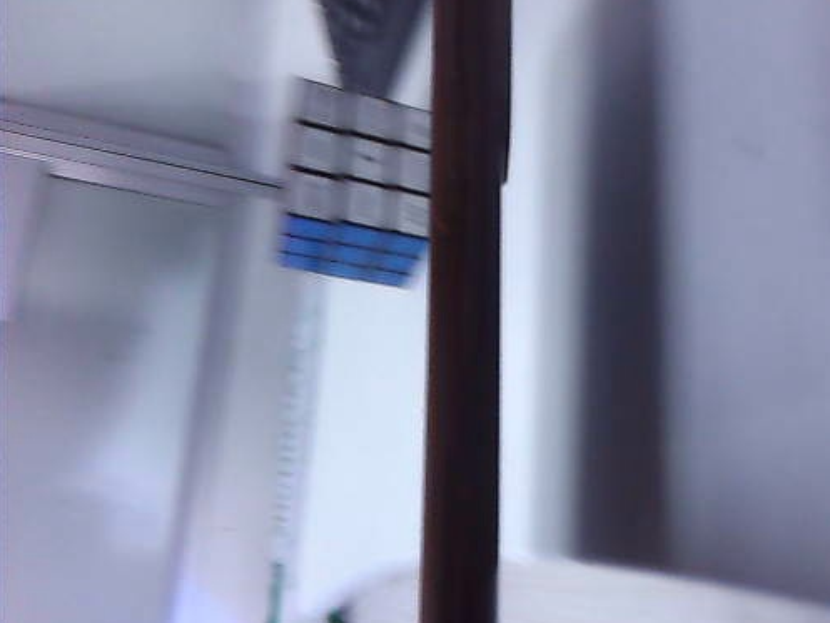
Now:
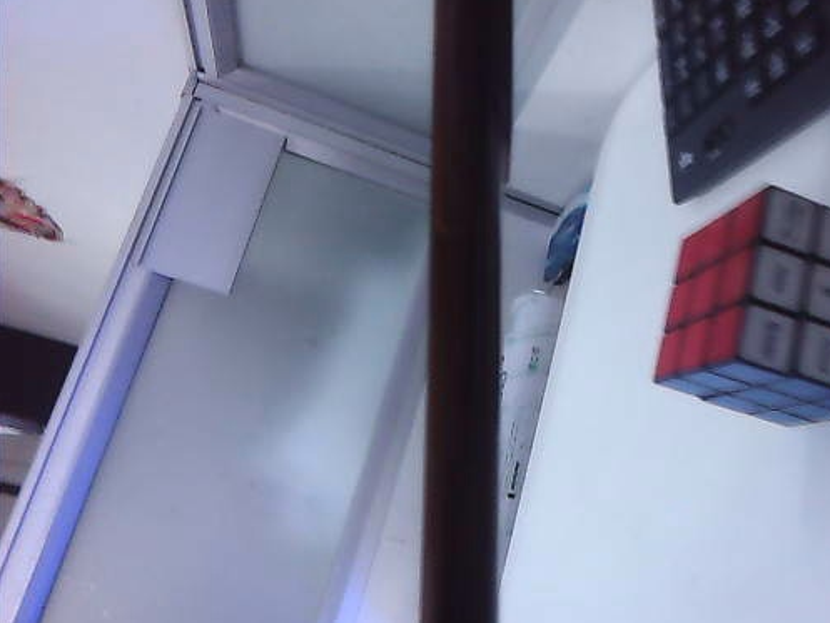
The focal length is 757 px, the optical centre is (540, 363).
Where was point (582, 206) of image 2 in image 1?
hidden
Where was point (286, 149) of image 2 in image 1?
[51, 174]
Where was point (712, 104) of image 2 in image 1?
[357, 52]
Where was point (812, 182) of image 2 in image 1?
[419, 97]
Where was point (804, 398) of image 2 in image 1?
[374, 247]
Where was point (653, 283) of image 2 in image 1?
hidden
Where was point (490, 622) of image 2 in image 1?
on the gripper
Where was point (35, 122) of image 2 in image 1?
out of view
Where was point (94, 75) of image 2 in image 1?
out of view
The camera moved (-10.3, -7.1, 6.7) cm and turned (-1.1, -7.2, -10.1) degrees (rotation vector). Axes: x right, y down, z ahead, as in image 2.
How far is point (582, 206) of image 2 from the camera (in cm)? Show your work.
In image 1: hidden, so can't triangulate
Depth by eye ≈ 80.0 cm
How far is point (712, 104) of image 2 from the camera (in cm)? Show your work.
In image 1: (357, 52)
Lens distortion: small
With the camera's turn undone = (357, 52) rotated by (1.1, 7.2, 10.1) degrees = (511, 22)
Shift in x = 511 - 712 = -201 px
Pixels from centre = 511 - 540 = -29 px
Depth = (focal length * move right - pixels from centre * move ahead) / shift = (757 * (-10.3) - (-29) * 6.7) / (-201) = (-7797.1 - (-194.3)) / (-201) = -7602.8 / (-201) = 37.8 cm
